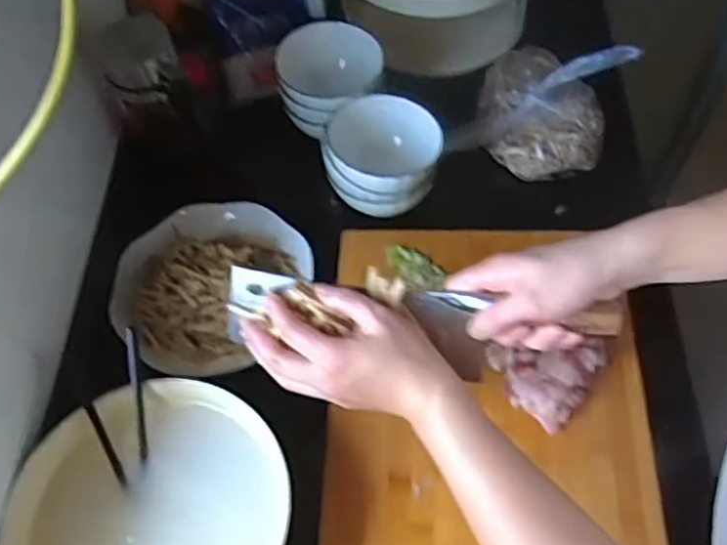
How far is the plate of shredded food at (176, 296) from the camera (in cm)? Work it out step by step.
Edges: (114, 277), (313, 277)
Physical span ≈ 19.1 cm
Span in the image = 313 - 114 = 199 px
Focal length ≈ 670 px
Depth = focal length · physical span / span in the image = 670 · 19.1 / 199 = 64.3 cm
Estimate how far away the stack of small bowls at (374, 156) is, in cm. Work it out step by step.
Edges: (320, 143), (444, 143)
Physical span ≈ 12.7 cm
Span in the image = 444 - 320 = 124 px
Depth = focal length · physical span / span in the image = 670 · 12.7 / 124 = 68.6 cm
